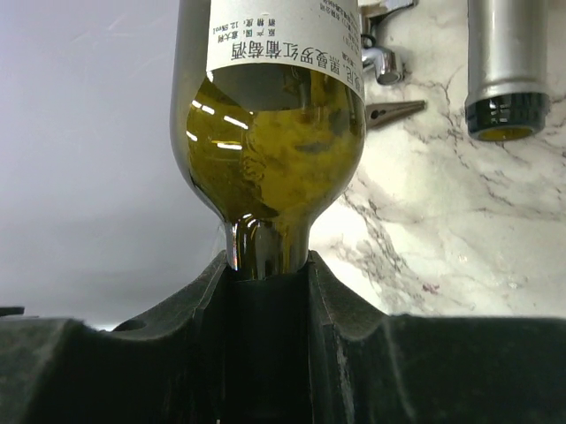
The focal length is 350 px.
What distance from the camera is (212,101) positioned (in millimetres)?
99

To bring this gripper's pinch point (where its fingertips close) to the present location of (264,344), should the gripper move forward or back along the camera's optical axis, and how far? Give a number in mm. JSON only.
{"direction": "back", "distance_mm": 43}

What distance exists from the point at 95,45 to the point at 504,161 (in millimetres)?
465

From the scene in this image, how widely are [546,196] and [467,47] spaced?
4.74 inches

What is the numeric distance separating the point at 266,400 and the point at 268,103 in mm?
88

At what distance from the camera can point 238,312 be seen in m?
0.111

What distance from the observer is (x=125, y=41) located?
0.437 meters

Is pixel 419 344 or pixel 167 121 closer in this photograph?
pixel 419 344

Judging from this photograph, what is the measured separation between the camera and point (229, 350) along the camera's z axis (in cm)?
11.0

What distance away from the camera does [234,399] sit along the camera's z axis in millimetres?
105

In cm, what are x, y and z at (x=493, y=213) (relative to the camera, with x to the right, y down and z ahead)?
(13.3, -0.1, 22.0)

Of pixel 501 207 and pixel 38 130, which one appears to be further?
pixel 38 130

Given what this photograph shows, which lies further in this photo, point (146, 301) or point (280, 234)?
point (146, 301)

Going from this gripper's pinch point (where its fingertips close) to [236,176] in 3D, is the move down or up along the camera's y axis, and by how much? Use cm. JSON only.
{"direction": "up", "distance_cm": 3.1}

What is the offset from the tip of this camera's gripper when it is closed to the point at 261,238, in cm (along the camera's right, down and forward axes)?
(-0.2, -1.2, -3.7)

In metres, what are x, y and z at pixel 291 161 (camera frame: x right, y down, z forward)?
(0.002, -0.016, 0.103)

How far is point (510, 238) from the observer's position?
8.24 inches

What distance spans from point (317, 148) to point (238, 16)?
4.5cm

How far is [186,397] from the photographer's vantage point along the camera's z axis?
0.235ft

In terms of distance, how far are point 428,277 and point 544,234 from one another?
0.272 ft

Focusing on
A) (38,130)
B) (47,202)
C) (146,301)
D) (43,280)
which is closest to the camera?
(38,130)

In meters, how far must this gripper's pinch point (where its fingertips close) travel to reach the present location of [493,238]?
0.154

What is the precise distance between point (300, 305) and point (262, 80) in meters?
0.070

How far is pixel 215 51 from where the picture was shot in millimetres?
100

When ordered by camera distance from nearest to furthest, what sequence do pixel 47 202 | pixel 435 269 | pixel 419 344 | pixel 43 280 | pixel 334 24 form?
1. pixel 419 344
2. pixel 334 24
3. pixel 435 269
4. pixel 47 202
5. pixel 43 280

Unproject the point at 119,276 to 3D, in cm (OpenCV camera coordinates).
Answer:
(-28.4, 10.7, 58.9)

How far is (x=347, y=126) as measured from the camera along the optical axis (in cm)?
10.9
